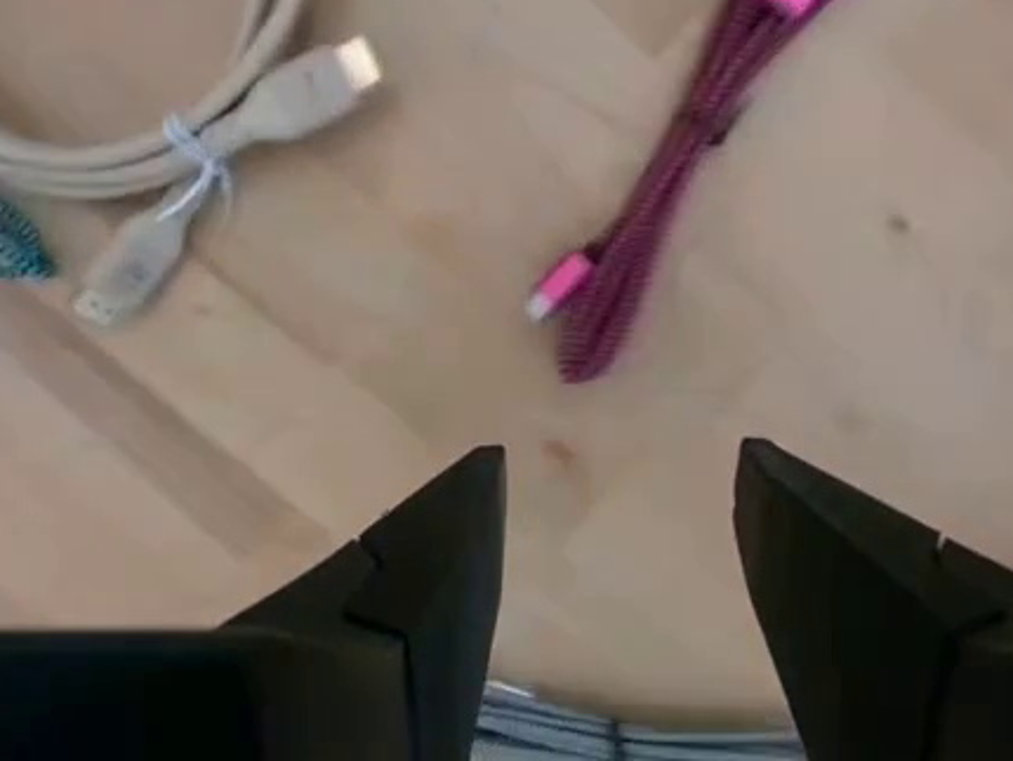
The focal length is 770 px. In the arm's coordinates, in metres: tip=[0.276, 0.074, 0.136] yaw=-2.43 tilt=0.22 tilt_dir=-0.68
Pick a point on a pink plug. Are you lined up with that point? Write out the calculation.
Pink plug: pixel (568, 274)
Spot straight below the gripper: (593, 345)
Offset right in the picture ≈ -0.008 m
Offset up in the picture ≈ 0.021 m
Picture right, in the arm's axes = (cos(yaw), sin(yaw)) = (cos(-2.43), sin(-2.43)) = (-0.757, -0.653)
Picture up, in the arm's axes = (-sin(yaw), cos(yaw)) = (0.653, -0.757)
Move = offset right × picture right + offset up × picture up = -0.008 × (-0.757, -0.653) + 0.021 × (0.653, -0.757) = (0.020, -0.011) m
New position = tip + move = (0.276, 0.074) + (0.020, -0.011) = (0.296, 0.063) m
Distance to move = √(0.020² + (-0.011)²) = 0.023 m
Lined up (within 0.02 m)? 0.023 ≥ 0.02, so no
